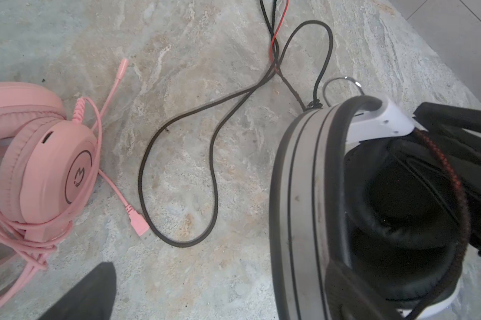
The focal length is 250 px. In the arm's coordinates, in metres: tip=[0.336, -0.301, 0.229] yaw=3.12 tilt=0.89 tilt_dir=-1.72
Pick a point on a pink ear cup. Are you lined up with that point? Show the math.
Pink ear cup: at (19, 150)
Where the gripper would land if it went straight down: (188, 258)
Offset right in the image ≈ -0.150 m
Offset up in the image ≈ 0.081 m
Image right, in the arm's axes = (cos(yaw), sin(yaw)) = (cos(3.12), sin(3.12)) = (-1.000, 0.022)
Image up, in the arm's axes = (-sin(yaw), cos(yaw)) = (-0.022, -1.000)
Move = offset right × image right + offset up × image up = -0.150 × (-1.000, 0.022) + 0.081 × (-0.022, -1.000) = (0.148, -0.084) m
Target = tip + move = (0.336, -0.301) + (0.148, -0.084) = (0.484, -0.385) m
Distance to move = √(0.148² + (-0.084)²) = 0.170 m
Lined up (within 0.02 m)? 0.170 ≥ 0.02, so no
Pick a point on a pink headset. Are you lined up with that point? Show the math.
Pink headset: at (0, 119)
Where the gripper would land if it went straight down: (188, 258)
Offset right in the image ≈ -0.177 m
Offset up in the image ≈ 0.109 m
Image right, in the arm's axes = (cos(yaw), sin(yaw)) = (cos(3.12), sin(3.12)) = (-1.000, 0.022)
Image up, in the arm's axes = (-sin(yaw), cos(yaw)) = (-0.022, -1.000)
Move = offset right × image right + offset up × image up = -0.177 × (-1.000, 0.022) + 0.109 × (-0.022, -1.000) = (0.175, -0.113) m
Target = tip + move = (0.336, -0.301) + (0.175, -0.113) = (0.511, -0.414) m
Distance to move = √(0.175² + (-0.113)²) = 0.208 m
Lined up (within 0.02 m)? 0.208 ≥ 0.02, so no
